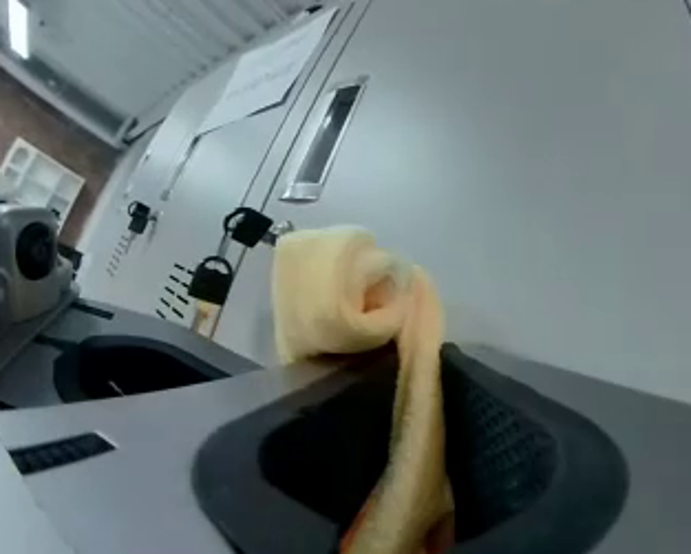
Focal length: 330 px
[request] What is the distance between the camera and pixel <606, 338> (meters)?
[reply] 0.087 m
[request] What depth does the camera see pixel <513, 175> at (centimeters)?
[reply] 12.2 cm
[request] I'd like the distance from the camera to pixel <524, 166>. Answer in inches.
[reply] 4.7 in
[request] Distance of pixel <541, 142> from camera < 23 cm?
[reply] yes
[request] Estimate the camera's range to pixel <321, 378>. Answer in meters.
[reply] 0.094 m
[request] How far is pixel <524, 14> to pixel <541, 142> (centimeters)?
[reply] 10.1 cm
